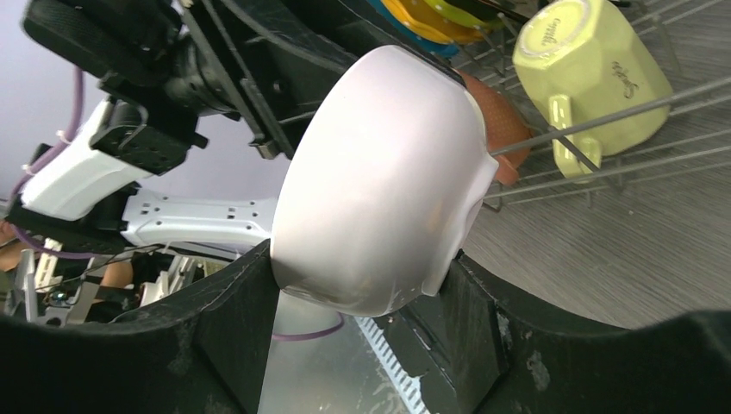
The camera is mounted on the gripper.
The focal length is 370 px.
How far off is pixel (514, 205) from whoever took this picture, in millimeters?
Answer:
The camera is 417 mm from pixel (514, 205).
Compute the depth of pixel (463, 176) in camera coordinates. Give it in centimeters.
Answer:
I'd estimate 12.1 cm.
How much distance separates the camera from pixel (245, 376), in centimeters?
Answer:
10.3 cm from the camera.
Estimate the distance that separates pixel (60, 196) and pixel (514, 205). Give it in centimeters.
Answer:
approx 47.6 cm
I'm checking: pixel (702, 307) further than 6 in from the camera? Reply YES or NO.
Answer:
YES.
